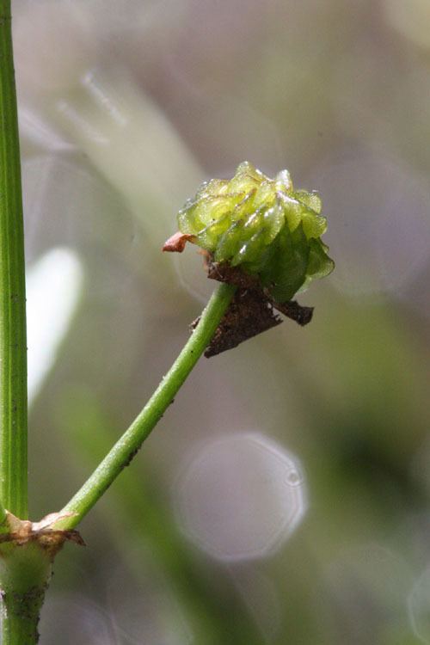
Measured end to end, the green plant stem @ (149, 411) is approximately 0.011 metres.
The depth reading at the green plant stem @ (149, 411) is 0.045 metres.
